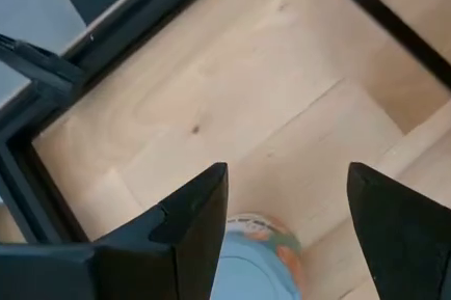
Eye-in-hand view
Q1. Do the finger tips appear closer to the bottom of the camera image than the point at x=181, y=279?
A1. No.

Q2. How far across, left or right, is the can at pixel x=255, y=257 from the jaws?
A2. From here, 1.0 cm to the left.

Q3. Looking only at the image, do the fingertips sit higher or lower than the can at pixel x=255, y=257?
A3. In the image, the fingertips appear higher than the can at pixel x=255, y=257.

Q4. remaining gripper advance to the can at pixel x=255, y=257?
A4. The can at pixel x=255, y=257 is 0.7 cm ahead.

